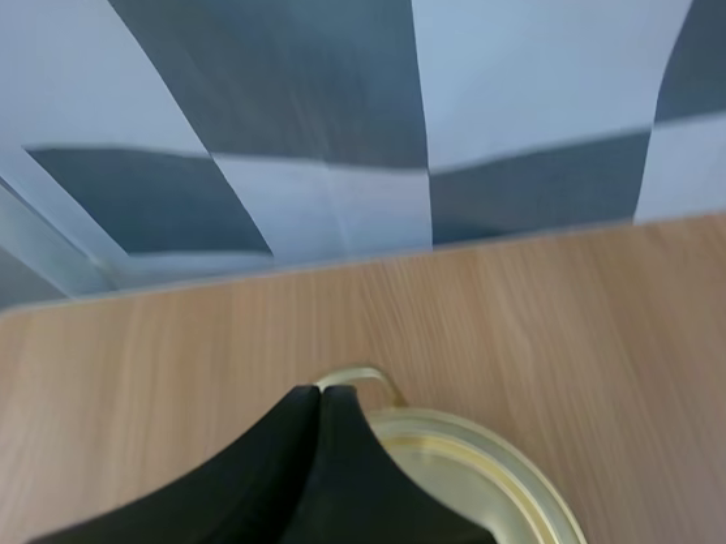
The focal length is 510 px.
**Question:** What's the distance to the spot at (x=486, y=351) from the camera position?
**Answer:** The depth is 35.5 cm.

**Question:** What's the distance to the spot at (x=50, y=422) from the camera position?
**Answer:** The depth is 37.6 cm.

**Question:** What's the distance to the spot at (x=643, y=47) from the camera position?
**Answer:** The depth is 29.8 cm.

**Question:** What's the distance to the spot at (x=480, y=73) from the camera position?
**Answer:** The depth is 30.5 cm.

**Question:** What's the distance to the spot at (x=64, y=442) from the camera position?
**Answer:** The depth is 36.6 cm.

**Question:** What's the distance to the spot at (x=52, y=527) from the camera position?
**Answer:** The depth is 33.7 cm.

